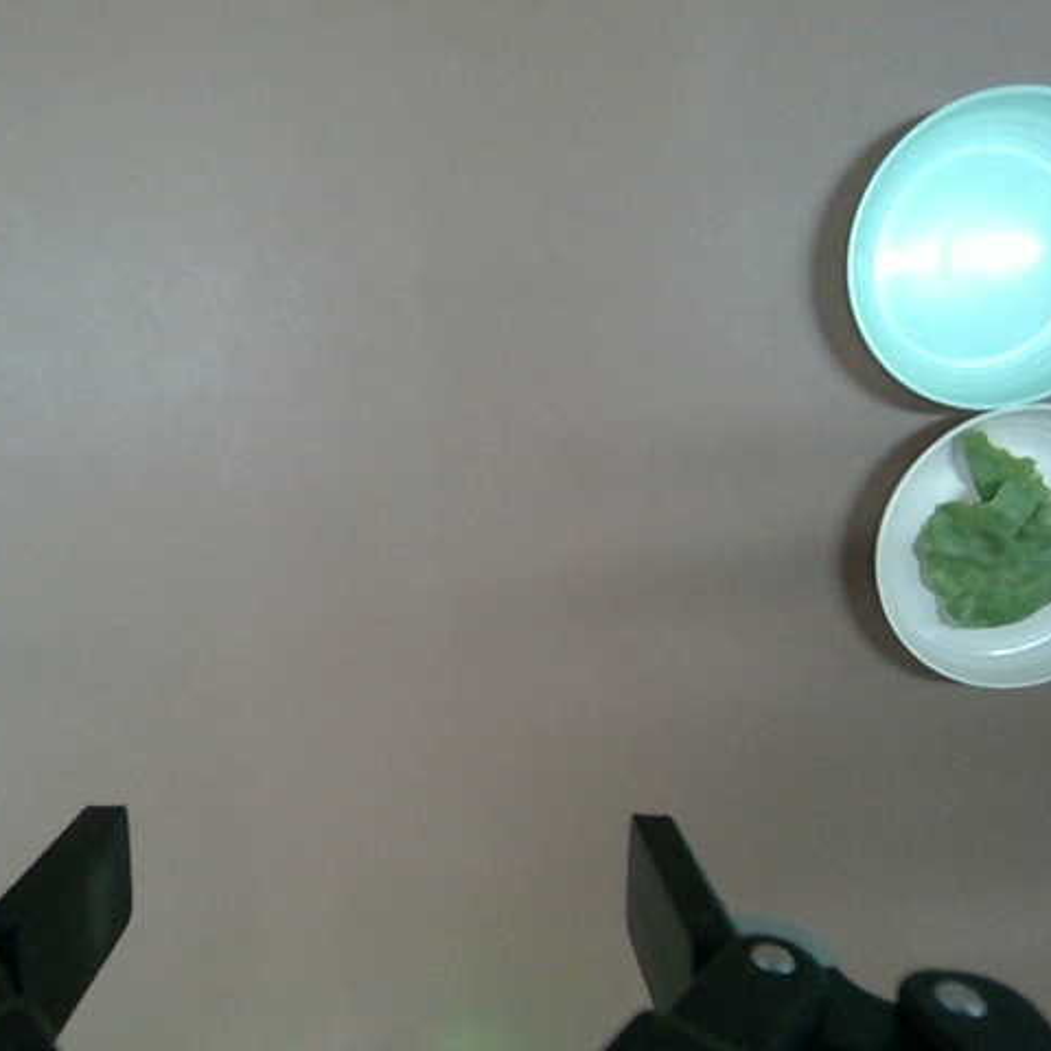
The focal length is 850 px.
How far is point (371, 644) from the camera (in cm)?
61.7
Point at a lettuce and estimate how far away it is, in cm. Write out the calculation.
Location: (997, 546)
Endpoints: (959, 627), (1035, 467)
Apparent size = √((1035 − 959)² + (627 − 467)²) = 177 px
True size ≈ 12.0 cm
Distance from the camera = focal length × true size ÷ apparent size = 850 × 12.0 ÷ 177 = 57.6 cm
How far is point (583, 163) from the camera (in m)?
0.555
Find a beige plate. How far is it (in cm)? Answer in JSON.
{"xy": [909, 614], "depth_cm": 60.1}
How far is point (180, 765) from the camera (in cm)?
63.5
